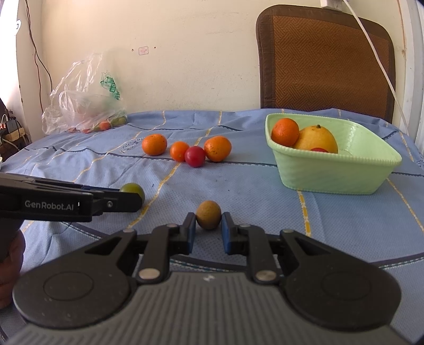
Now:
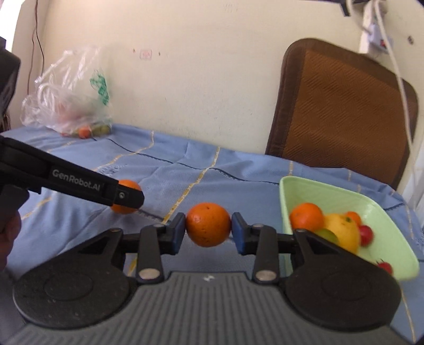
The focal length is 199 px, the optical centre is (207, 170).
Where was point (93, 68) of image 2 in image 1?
[101, 72]
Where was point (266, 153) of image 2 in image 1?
[261, 107]
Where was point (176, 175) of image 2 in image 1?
[187, 134]
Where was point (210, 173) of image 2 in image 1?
[215, 129]
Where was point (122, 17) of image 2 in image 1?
[115, 25]
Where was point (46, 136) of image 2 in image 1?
[70, 136]
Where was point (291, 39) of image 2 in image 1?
[259, 11]
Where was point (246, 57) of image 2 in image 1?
[226, 33]
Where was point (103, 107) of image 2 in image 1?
[116, 101]
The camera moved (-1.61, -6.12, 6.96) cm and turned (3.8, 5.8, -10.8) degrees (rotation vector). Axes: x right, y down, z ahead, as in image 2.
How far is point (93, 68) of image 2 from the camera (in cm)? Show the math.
In image 1: (101, 72)
Lens distortion: too large to triangulate
Estimated depth ≈ 40.5 cm
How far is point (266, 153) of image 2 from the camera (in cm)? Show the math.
In image 1: (261, 107)
Lens distortion: too large to triangulate
Estimated depth ≈ 40.7 cm
